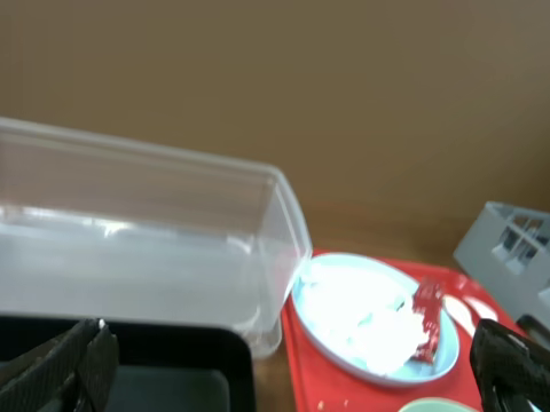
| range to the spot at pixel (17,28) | 48.3 centimeters |
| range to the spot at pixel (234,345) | 29.5 centimeters |
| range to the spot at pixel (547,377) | 6.4 centimeters |
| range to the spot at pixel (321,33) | 54.1 centimeters |
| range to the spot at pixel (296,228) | 35.0 centimeters |
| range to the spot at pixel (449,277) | 51.2 centimeters |
